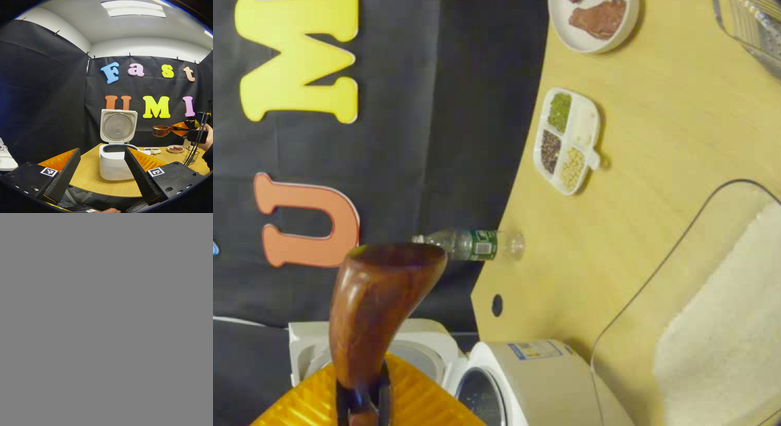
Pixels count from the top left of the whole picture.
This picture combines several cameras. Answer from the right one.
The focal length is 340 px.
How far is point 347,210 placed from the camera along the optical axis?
0.74 metres

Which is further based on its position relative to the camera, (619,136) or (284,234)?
(284,234)

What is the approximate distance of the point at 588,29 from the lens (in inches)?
16.25

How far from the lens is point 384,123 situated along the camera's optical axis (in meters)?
0.65

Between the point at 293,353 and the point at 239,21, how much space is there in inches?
28.74

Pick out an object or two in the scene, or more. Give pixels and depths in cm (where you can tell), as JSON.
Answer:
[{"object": "metal grater", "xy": [772, 34]}, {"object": "spoon", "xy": [380, 312], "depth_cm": 8.4}, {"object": "cooker", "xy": [531, 388], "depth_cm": 28.6}]

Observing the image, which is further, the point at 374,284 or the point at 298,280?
the point at 298,280

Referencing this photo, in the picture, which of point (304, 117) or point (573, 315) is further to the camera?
point (304, 117)

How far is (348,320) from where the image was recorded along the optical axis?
3.26 inches

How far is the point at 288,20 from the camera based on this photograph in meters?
0.47

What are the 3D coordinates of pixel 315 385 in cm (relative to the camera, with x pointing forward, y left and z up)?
(8.8, 5.6, -6.9)

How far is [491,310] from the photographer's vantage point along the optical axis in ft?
2.65

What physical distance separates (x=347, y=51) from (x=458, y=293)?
0.79 metres

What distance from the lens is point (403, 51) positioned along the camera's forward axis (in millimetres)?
571

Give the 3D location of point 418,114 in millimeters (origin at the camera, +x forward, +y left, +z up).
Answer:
(650, 148, 232)

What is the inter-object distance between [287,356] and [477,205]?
2.533 feet

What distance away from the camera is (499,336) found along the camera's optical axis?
737mm

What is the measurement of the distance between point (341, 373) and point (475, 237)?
0.51m
